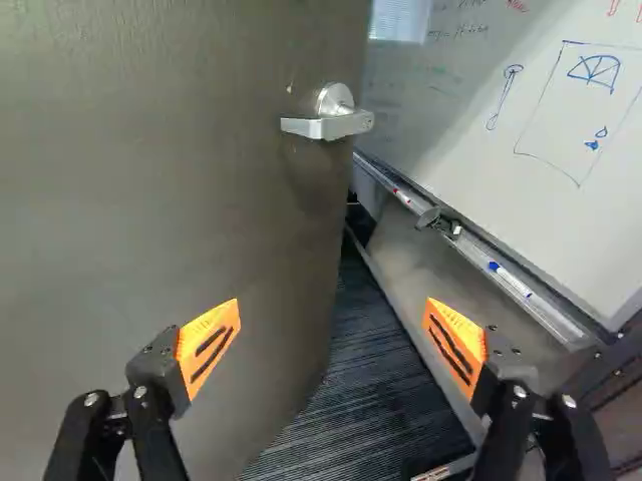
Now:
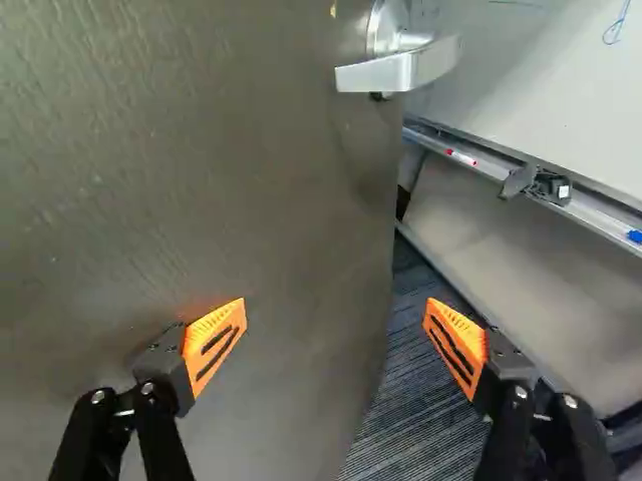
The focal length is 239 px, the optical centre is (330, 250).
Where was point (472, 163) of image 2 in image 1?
[407, 201]
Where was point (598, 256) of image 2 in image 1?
[487, 287]
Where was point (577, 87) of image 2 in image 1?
[470, 157]
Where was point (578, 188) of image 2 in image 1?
[466, 228]
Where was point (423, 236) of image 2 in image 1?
[379, 263]
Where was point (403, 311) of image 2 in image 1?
[346, 321]
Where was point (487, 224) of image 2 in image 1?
[422, 256]
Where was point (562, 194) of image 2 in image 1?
[455, 232]
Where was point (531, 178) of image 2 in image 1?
[436, 216]
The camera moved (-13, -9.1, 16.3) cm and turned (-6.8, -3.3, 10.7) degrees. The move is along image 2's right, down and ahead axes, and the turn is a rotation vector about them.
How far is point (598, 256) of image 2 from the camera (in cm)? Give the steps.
Same point in image 1: (487, 287)
Lens distortion: too large to triangulate
Estimated depth ~ 62.5 cm
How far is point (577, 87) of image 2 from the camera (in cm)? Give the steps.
Same point in image 1: (470, 157)
Lens distortion: too large to triangulate
Estimated depth ~ 48.4 cm
